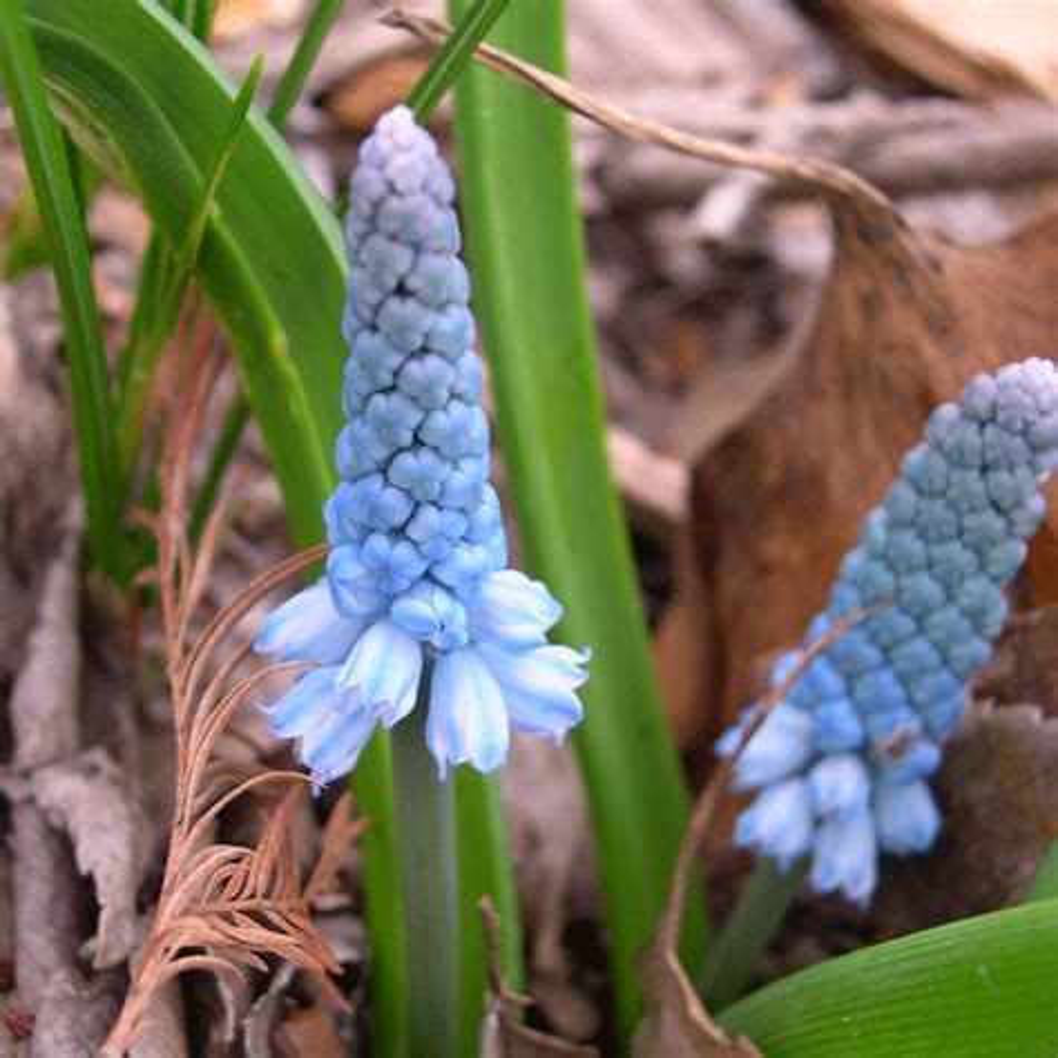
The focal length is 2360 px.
(1) Looking at this picture, how long is the light blue bud cluster at pixel (416, 510)?
Solution: 1.9 inches
(2) How wide is the green leaf at pixel (257, 313), for grasping purposes?
Solution: 0.4 inches
(3) Which lies at a shorter distance from the camera: the light blue bud cluster at pixel (416, 510) or the curled dry leaf at pixel (206, 690)?
Solution: The light blue bud cluster
